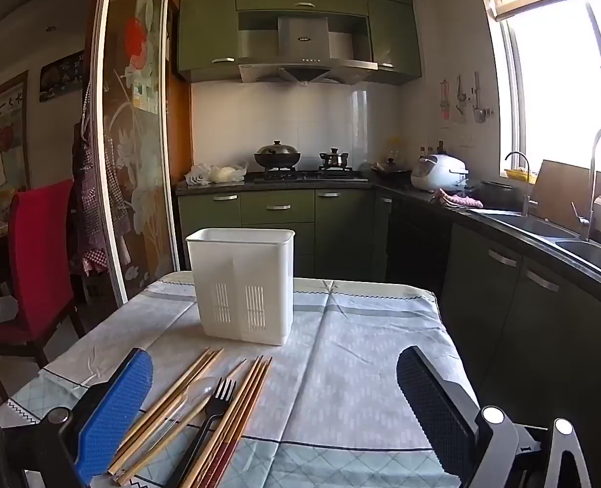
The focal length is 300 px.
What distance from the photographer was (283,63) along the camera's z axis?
67.80 inches

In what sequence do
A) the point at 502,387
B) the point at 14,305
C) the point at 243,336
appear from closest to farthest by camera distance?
the point at 14,305 < the point at 243,336 < the point at 502,387

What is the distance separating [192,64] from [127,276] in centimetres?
148.3

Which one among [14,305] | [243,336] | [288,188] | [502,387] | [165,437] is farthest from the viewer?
[288,188]

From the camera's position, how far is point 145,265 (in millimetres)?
1300

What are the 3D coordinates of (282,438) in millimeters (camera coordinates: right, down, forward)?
(-14, 196, 259)

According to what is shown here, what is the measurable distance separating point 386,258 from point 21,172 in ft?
11.112

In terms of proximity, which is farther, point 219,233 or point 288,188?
point 288,188

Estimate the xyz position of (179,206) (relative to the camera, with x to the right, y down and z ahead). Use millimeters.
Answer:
(-755, -250, 1789)

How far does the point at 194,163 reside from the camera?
87.96 inches

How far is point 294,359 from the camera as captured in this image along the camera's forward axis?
0.387 m

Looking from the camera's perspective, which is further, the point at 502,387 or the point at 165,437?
the point at 502,387

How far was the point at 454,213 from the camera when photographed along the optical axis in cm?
105.1

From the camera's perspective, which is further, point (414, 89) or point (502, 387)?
point (414, 89)

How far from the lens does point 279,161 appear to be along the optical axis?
1976 mm

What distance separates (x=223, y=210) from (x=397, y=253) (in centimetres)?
107.8

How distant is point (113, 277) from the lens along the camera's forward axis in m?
0.960

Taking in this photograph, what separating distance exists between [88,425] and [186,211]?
189.2cm

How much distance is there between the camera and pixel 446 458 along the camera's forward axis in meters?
0.063

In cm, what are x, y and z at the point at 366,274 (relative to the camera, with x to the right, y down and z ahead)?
(47.3, 20.8, 211.2)

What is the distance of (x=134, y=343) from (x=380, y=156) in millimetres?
2381

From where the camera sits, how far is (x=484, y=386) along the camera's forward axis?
0.819m

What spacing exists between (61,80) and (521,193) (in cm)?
352.1
